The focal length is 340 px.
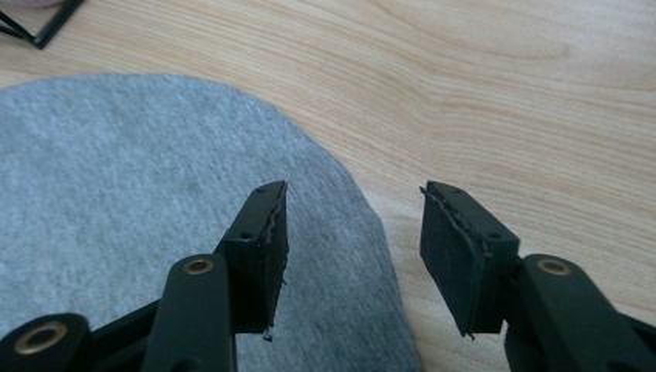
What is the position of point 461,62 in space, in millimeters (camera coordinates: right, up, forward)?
(60, 55, 149)

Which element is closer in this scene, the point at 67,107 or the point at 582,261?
the point at 582,261

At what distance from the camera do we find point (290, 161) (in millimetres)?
138

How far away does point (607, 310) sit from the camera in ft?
0.179

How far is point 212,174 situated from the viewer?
139mm

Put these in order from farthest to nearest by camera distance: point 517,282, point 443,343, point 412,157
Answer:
1. point 412,157
2. point 443,343
3. point 517,282

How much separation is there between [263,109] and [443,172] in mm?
80

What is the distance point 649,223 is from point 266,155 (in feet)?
0.484

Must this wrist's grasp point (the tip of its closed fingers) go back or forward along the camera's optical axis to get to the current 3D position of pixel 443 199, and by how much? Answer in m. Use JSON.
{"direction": "back", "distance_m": 0.025}

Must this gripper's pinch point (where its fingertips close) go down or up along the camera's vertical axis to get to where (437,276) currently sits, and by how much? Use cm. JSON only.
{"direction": "down", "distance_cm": 1.7}

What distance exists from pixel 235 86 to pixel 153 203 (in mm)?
62

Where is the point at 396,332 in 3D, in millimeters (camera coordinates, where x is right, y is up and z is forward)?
(24, -51, 117)

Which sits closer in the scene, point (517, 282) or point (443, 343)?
point (517, 282)

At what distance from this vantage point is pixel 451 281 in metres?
0.081

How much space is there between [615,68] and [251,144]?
16.0 centimetres

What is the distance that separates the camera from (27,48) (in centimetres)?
16.6

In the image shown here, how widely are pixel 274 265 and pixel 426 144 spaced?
86 mm

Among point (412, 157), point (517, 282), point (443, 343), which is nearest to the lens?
point (517, 282)

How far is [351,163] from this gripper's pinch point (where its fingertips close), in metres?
0.029

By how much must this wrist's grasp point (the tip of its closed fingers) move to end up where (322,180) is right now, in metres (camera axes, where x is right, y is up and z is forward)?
(-0.011, 0.009, 0.022)

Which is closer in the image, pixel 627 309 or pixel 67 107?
pixel 627 309

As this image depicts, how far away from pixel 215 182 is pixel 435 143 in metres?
0.092

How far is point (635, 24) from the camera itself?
0.151m

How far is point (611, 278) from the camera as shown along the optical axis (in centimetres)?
12.0

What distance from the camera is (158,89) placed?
154mm

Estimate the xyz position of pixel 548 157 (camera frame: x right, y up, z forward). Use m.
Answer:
(0.088, 0.011, 0.134)

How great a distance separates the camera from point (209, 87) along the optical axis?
152 millimetres
